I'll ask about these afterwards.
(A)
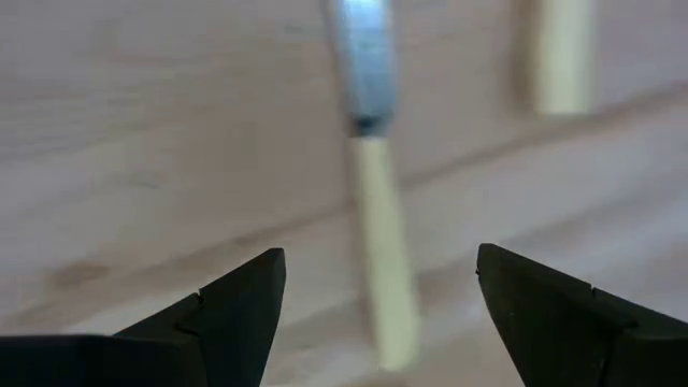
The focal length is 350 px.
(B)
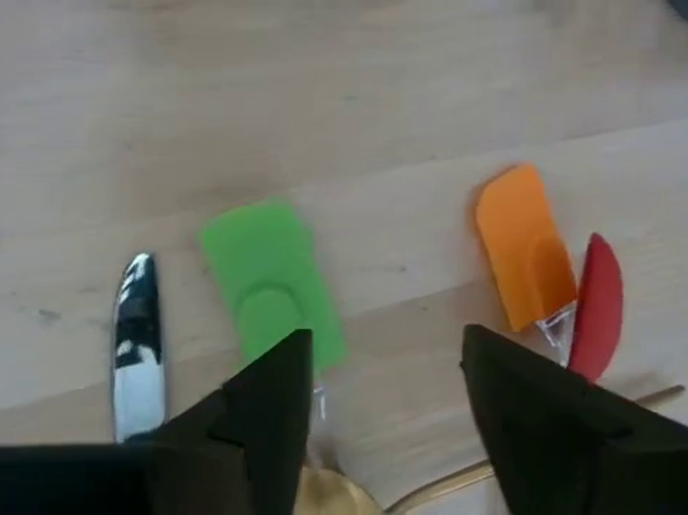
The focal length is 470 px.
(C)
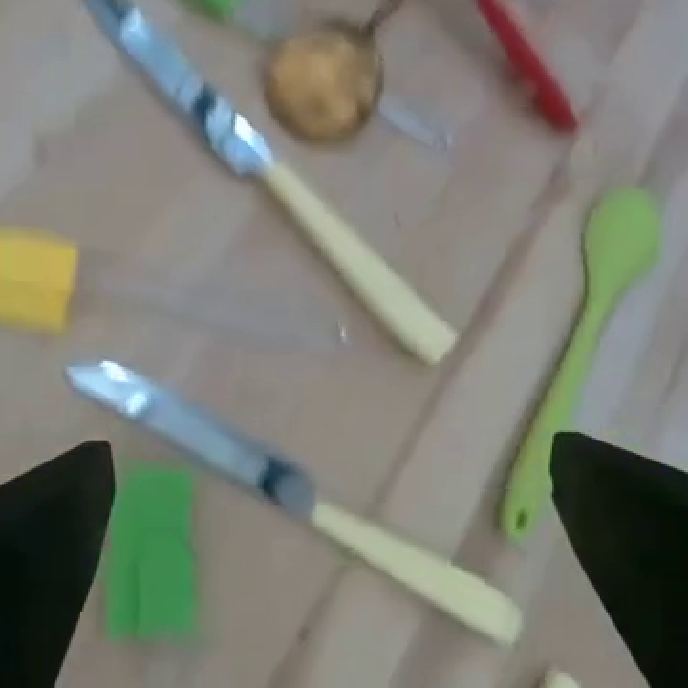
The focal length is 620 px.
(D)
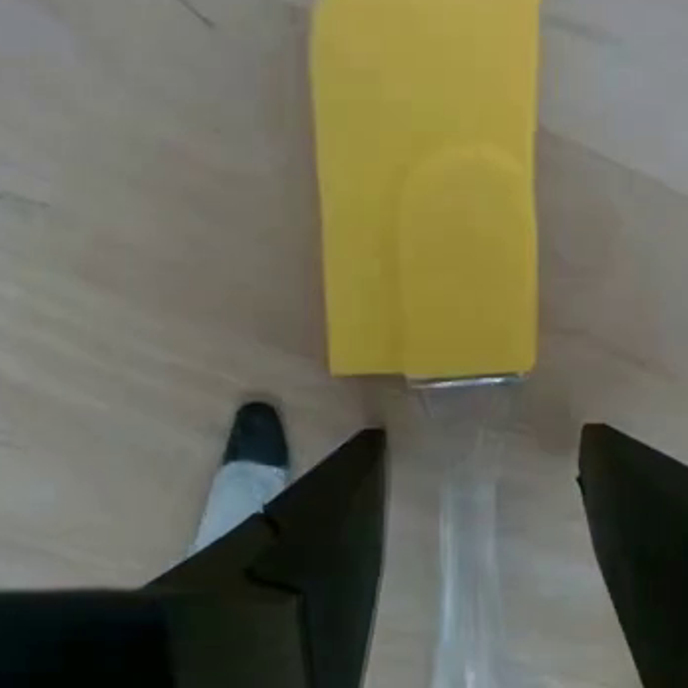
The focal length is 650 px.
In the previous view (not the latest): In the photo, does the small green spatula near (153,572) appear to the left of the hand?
yep
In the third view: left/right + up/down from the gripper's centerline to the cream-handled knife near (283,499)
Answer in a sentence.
The lateral and vertical move bringing the gripper in line with the cream-handled knife near (283,499) is 0.5 cm to the left and 8.0 cm down.
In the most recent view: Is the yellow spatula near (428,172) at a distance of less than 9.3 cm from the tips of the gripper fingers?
yep
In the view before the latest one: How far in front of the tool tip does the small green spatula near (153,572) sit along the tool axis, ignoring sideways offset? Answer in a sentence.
The remaining forward travel before the fingers are even with the small green spatula near (153,572) is 8.3 cm.
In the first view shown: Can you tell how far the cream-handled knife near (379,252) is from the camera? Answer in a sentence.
In camera coordinates, the cream-handled knife near (379,252) has a depth of 14.1 cm.
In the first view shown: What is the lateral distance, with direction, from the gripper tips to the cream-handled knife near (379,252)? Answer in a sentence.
The sideways correction needed to align the end effector with the cream-handled knife near (379,252) is 0.3 cm to the right.
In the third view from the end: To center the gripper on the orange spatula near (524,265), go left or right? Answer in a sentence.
To grasp the orange spatula near (524,265), the jaws have to slide right.
